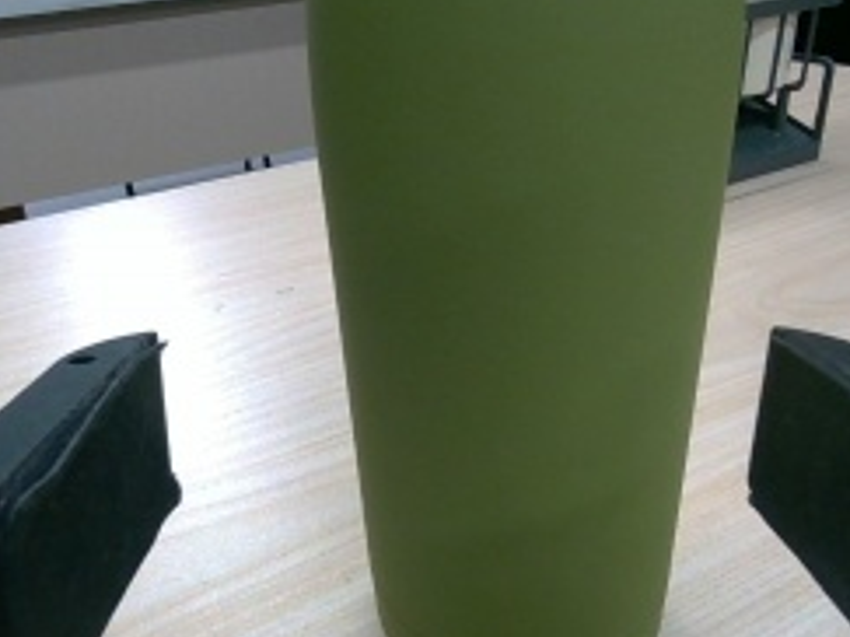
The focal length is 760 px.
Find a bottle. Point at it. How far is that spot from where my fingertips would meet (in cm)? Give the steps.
Where the fingertips would meet: pixel (466, 366), depth ≈ 11.4 cm
Bottle: pixel (526, 299), depth ≈ 11.9 cm
Ahead = object depth − fingertip depth = 11.9 − 11.4 = 0.5 cm
Right of the fingertips ≈ 1.0 cm
Down from the fingertips ≈ -1.0 cm
Total distance = √(ahead² + right² + down²) = √(0.5² + 1.0² + (-1.0)²) = 1.5 cm
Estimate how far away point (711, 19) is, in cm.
10.6
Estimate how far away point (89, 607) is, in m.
0.080
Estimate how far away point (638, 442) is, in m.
0.136
